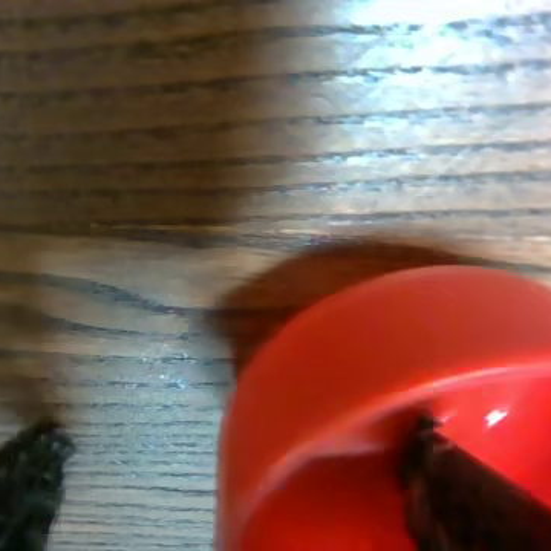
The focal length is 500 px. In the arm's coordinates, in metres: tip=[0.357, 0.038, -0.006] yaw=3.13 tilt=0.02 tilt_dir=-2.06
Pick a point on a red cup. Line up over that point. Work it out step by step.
Red cup: pixel (453, 342)
Where the gripper would land: (233, 452)
Gap right in the image ≈ 0.029 m
Gap up in the image ≈ 0.036 m
Image right, in the arm's axes = (cos(yaw), sin(yaw)) = (cos(3.13), sin(3.13)) = (-1.000, 0.012)
Image up, in the arm's axes = (-sin(yaw), cos(yaw)) = (-0.012, -1.000)
Move = gap right × image right + gap up × image up = 0.029 × (-1.000, 0.012) + 0.036 × (-0.012, -1.000) = (-0.029, -0.036) m
Goal = tip + move = (0.357, 0.038) + (-0.029, -0.036) = (0.328, 0.002) m
Length of the move = √((-0.029)² + (-0.036)²) = 0.046 m
Lined up before moving (within 0.02 m)? 0.046 ≥ 0.02, so no
